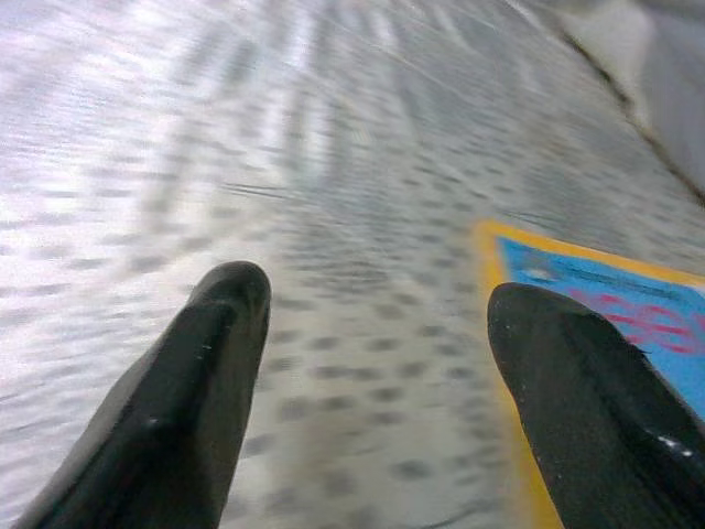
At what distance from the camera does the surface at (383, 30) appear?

0.422 m

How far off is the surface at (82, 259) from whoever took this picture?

0.171 m

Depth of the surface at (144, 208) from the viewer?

0.196 m

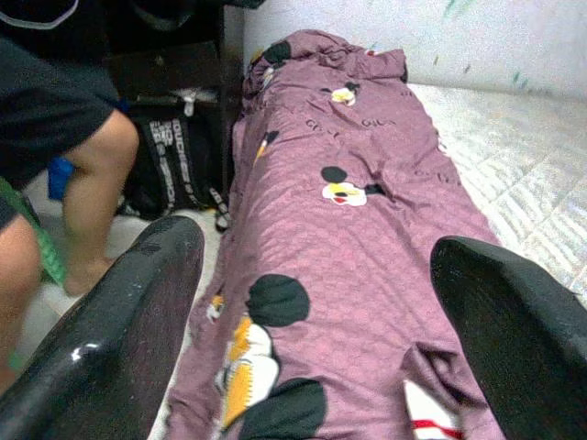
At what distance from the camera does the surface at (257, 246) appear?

0.631 m

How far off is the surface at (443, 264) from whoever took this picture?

0.096 m

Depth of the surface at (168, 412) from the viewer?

0.774 m

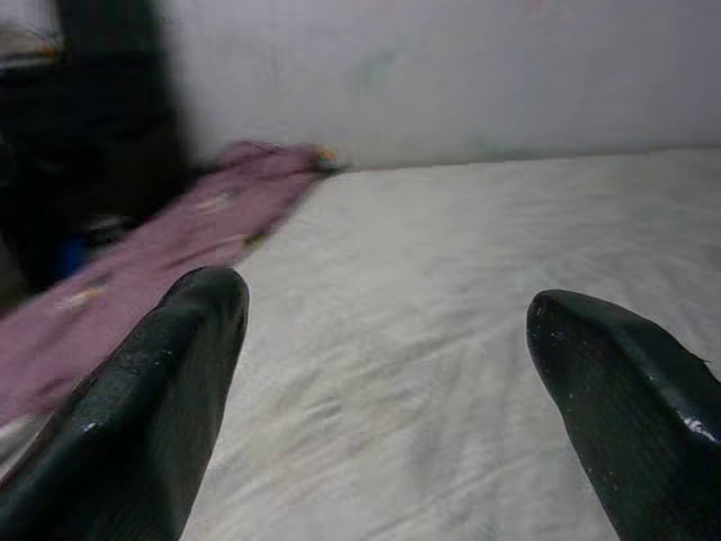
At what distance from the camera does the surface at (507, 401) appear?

0.570 m

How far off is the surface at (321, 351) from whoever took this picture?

0.688 m

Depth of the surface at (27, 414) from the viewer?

0.616 m

